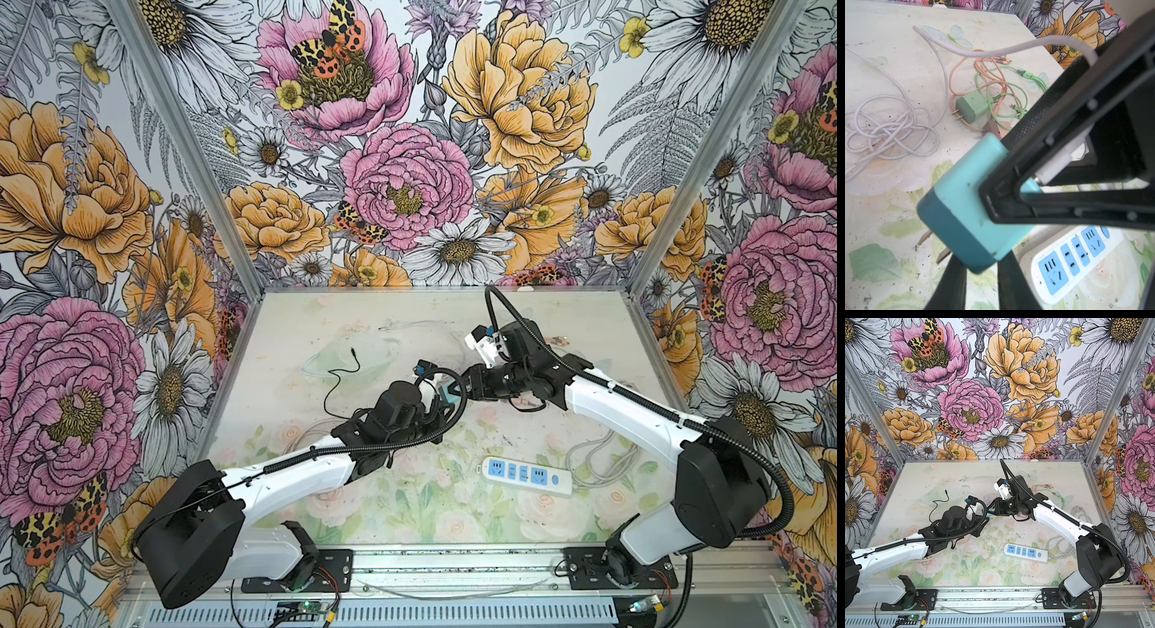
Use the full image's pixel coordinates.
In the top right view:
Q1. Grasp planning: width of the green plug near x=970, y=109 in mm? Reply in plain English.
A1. For the green plug near x=970, y=109, the width is 52 mm.

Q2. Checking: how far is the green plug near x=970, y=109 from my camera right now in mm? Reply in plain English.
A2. The camera depth at the green plug near x=970, y=109 is 291 mm.

